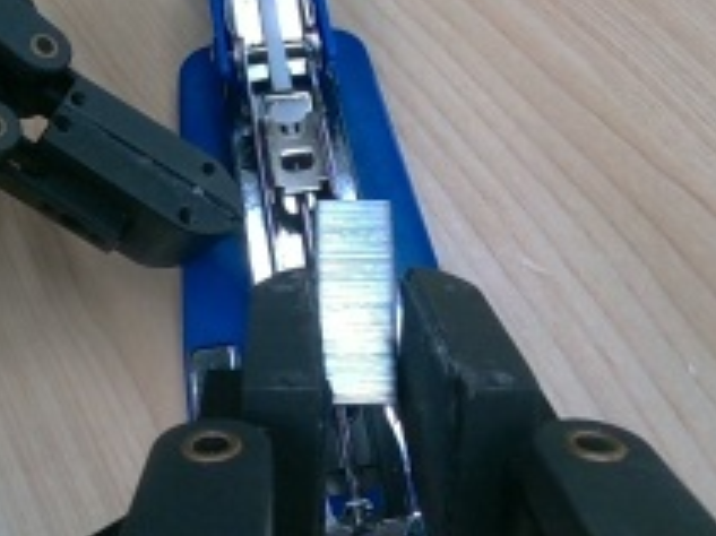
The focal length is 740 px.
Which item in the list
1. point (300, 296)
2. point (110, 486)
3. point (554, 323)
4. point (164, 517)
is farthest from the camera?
point (554, 323)

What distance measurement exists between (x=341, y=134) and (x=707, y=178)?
0.09 metres

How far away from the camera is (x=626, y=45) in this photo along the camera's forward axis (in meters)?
0.20

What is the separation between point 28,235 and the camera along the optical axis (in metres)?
0.17

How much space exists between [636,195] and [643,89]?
33 mm

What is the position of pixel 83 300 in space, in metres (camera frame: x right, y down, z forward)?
(-0.063, 0.007, 0.165)

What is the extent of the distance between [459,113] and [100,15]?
0.342 feet

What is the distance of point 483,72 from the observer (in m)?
0.20

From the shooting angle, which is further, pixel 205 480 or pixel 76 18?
pixel 76 18

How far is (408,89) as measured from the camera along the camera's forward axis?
0.643 ft

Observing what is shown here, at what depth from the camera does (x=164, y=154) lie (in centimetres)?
13.7

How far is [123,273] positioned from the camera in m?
0.17

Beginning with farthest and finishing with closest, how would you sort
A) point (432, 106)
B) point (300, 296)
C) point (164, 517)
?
point (432, 106), point (300, 296), point (164, 517)

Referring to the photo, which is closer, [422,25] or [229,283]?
[229,283]

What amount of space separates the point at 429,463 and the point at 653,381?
9.7cm

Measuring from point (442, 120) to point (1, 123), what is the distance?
10.9 centimetres

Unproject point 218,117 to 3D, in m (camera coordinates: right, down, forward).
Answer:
(-0.033, -0.036, 0.173)

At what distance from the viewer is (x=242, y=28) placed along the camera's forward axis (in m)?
0.16

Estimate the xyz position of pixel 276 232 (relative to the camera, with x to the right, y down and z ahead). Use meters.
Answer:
(-0.016, -0.007, 0.145)

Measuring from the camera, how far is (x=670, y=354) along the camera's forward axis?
6.49 inches

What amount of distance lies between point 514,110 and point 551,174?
0.02 m

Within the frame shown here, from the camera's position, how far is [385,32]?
0.20 metres

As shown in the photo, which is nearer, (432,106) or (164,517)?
(164,517)
